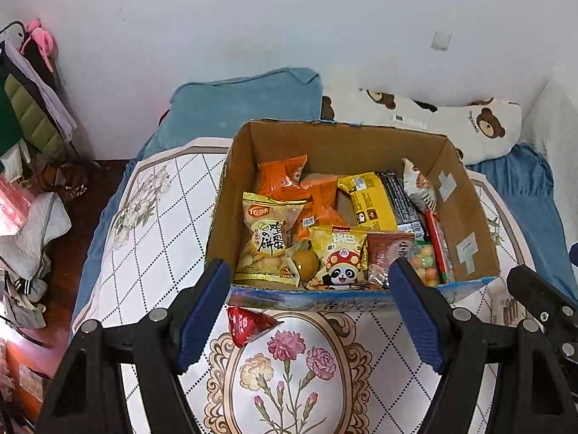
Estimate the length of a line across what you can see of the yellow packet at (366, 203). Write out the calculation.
Real size ~ 5.6 cm
Edges: (353, 209), (387, 196)
Size in pixels = sqrt((387 - 353)**2 + (209 - 196)**2) = 36 px
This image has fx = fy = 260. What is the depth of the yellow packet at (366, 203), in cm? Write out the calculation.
Distance from the camera = focal length * real size / size in pixels = 260 * 5.6 / 36 = 40.4 cm
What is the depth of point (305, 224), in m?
0.365
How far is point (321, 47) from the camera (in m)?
0.965
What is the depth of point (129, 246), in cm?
35.4
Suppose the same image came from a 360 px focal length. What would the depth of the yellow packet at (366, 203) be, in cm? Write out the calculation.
Distance from the camera = focal length * real size / size in pixels = 360 * 5.6 / 36 = 56.0 cm
